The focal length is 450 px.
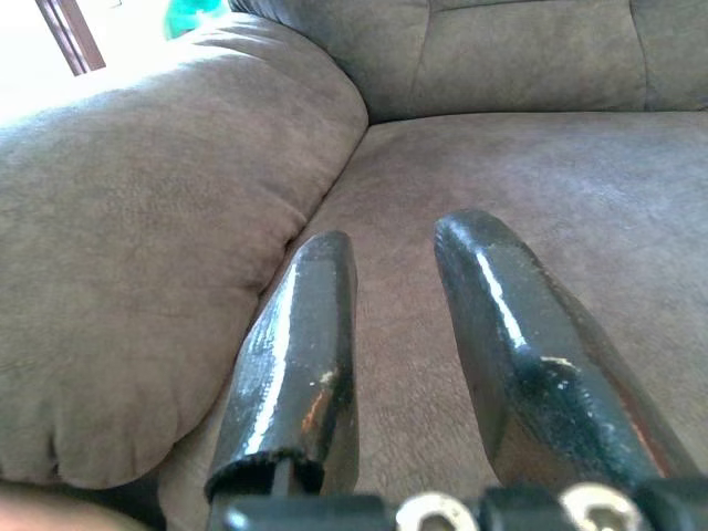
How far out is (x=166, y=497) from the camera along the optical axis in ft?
0.88

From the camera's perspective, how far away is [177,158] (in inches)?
12.20

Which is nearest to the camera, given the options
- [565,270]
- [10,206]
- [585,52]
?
[10,206]

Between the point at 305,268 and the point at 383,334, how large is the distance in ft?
0.72

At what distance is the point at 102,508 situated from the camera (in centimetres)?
26.6

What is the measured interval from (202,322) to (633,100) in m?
0.54

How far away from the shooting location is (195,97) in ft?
1.21

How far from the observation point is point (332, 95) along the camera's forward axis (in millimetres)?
516

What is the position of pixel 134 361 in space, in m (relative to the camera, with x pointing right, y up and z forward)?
(-0.114, -0.054, 0.227)

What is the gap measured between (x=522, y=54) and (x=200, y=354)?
0.48 meters

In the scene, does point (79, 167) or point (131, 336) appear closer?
point (131, 336)

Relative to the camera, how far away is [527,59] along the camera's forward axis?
1.688 ft

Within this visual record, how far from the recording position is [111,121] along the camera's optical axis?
313mm

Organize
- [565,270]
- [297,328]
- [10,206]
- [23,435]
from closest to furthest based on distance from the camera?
[297,328] < [23,435] < [10,206] < [565,270]

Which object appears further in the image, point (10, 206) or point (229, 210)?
point (229, 210)

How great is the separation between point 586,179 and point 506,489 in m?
0.38

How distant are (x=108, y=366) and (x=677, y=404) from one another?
11.57 inches

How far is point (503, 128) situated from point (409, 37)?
164mm

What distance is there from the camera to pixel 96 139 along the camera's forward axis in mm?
294

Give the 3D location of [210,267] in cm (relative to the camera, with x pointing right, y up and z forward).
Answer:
(-9.1, -0.6, 28.0)

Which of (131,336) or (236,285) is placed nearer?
(131,336)

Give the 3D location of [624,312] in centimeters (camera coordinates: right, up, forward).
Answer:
(16.4, -3.4, 26.5)

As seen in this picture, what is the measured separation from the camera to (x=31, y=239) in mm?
231
